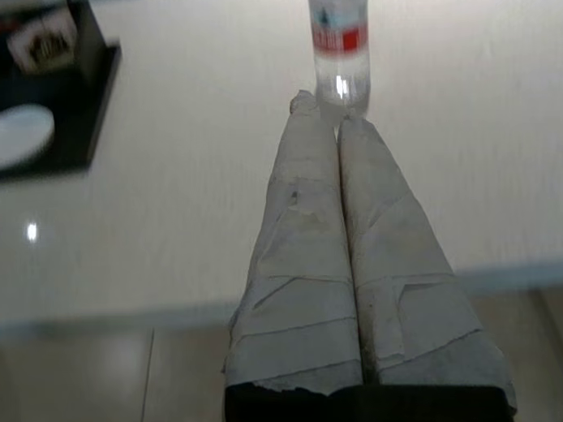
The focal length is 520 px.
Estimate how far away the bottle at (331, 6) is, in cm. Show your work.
Real size ≈ 5.9 cm
Edges: (309, 8), (366, 4)
Size in the image = √((366 - 309)² + (8 - 4)²) = 57 px
Depth = focal length · real size / size in the image = 520 · 5.9 / 57 = 53.8 cm
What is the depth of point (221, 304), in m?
0.443
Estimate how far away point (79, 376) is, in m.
1.348
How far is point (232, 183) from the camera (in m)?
0.537
